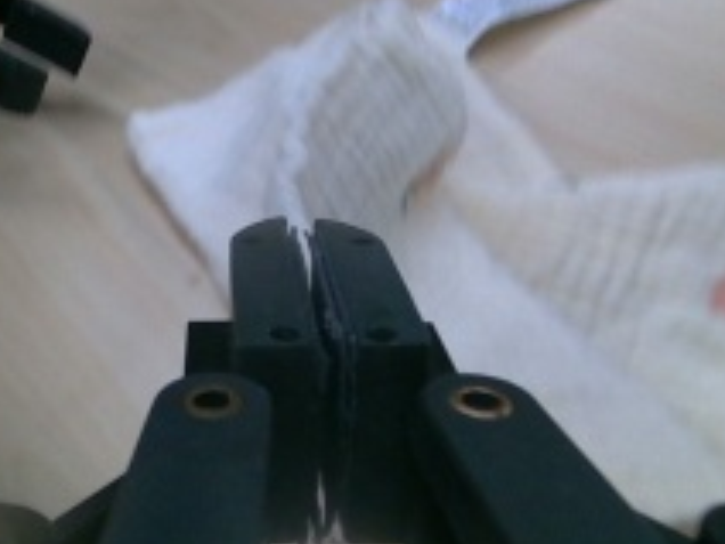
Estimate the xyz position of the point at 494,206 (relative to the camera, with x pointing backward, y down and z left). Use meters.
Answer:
(-0.257, -0.022, -0.042)

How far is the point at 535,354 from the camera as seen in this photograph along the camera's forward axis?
8.49 inches

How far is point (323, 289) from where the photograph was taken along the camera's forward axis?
91mm

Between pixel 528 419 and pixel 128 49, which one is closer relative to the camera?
pixel 528 419

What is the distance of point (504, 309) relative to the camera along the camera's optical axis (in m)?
0.23

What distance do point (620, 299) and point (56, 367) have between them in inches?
6.94

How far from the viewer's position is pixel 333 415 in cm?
8.2

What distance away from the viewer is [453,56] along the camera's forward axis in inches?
12.15

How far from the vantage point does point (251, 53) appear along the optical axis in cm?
34.7

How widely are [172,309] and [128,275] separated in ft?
0.09

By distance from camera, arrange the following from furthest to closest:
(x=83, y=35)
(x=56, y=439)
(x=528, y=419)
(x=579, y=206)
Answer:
1. (x=83, y=35)
2. (x=579, y=206)
3. (x=56, y=439)
4. (x=528, y=419)

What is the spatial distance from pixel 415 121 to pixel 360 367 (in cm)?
17.8

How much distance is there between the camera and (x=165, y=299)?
0.25 metres

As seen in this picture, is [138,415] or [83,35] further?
[83,35]

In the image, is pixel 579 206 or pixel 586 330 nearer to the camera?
pixel 586 330

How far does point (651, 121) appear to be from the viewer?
0.29 m

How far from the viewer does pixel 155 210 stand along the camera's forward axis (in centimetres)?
28.2

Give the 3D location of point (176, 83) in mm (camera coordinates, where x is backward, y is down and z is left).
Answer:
(-340, -89, 88)

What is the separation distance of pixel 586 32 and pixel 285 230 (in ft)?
0.86

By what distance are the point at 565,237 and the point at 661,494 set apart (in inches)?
3.35

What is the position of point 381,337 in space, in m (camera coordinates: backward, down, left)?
(-0.082, 0.007, -0.002)

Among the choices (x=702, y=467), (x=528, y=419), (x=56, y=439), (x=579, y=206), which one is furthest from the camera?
(x=579, y=206)

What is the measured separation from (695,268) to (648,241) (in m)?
0.01
